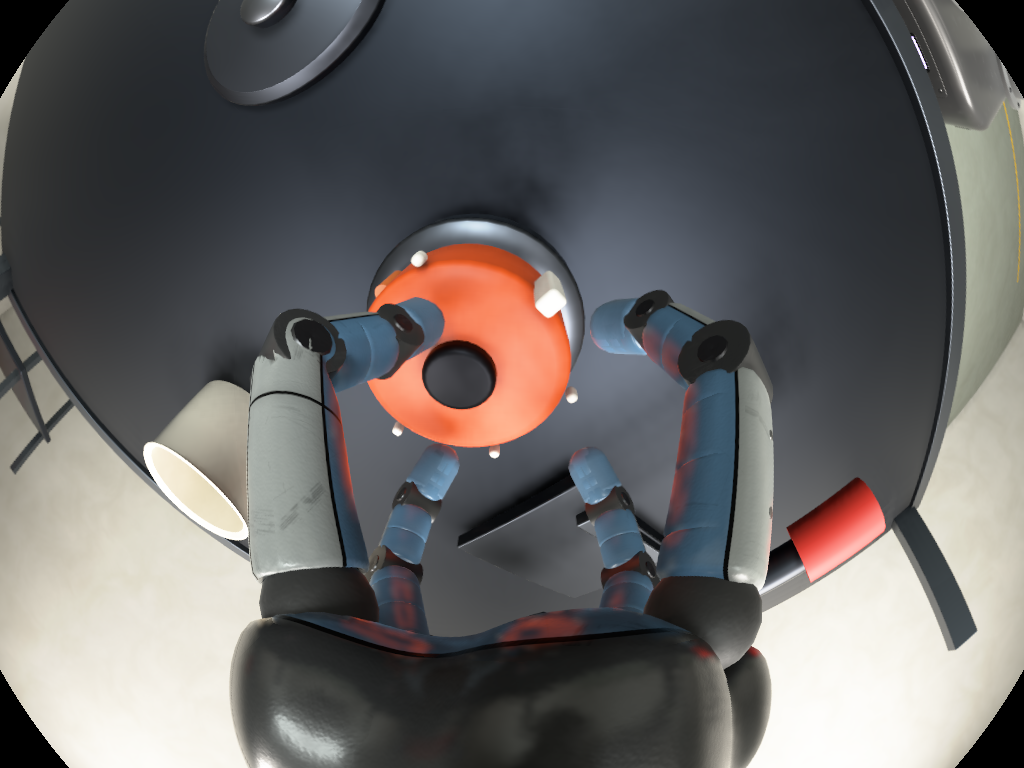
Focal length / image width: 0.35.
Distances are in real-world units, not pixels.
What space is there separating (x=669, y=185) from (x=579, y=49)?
0.084 meters

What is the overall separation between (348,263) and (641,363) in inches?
7.28

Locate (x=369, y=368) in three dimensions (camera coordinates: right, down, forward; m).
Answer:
(-0.035, -0.004, 0.081)

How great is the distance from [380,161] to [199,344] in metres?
0.213

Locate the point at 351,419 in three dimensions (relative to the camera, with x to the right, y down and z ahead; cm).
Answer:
(-11.9, 2.6, 24.2)

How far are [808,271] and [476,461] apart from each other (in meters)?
0.275

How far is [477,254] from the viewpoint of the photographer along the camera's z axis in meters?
0.137

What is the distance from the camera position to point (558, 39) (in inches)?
4.34

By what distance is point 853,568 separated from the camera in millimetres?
1624

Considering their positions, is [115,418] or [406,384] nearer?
[406,384]

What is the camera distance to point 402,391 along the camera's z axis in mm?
156

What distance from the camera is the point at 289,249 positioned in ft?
0.562

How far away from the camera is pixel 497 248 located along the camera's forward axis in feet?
0.505

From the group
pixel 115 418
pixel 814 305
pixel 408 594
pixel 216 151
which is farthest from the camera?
pixel 115 418

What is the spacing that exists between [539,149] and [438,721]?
19.0 cm

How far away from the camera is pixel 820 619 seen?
5.236 feet

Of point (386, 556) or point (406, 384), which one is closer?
point (386, 556)

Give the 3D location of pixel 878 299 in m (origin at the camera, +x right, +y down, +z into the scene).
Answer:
(0.293, -0.068, 0.167)

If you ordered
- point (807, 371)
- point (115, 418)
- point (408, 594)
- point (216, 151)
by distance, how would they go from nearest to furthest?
point (408, 594) < point (216, 151) < point (807, 371) < point (115, 418)

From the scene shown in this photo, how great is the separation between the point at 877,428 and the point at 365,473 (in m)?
0.538

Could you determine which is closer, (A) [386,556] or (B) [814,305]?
(A) [386,556]

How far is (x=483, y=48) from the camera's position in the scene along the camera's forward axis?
0.374 feet

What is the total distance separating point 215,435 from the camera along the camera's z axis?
191 millimetres
